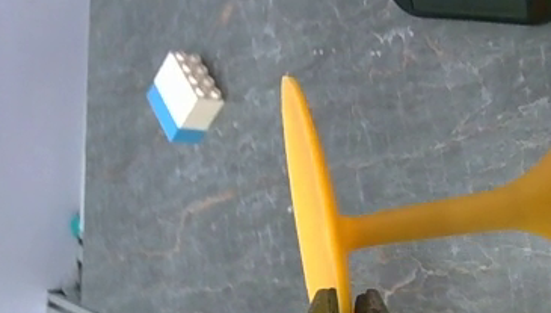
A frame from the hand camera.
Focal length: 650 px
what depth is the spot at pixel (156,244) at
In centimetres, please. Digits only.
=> 71
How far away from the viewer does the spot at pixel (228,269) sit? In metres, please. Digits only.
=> 0.62
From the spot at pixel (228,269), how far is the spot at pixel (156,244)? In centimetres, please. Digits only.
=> 13
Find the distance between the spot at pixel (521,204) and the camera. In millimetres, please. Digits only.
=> 149
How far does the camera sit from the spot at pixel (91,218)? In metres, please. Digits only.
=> 0.82
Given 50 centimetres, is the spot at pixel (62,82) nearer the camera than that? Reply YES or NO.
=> NO
